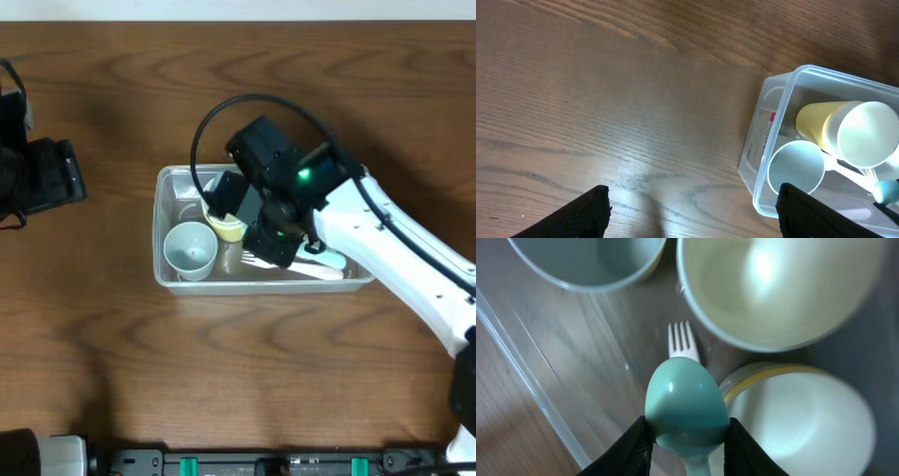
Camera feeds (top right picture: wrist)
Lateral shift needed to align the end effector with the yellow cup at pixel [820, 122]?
Maybe 16.7 cm right.
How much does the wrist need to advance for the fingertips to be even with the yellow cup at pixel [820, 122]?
17.1 cm ahead.
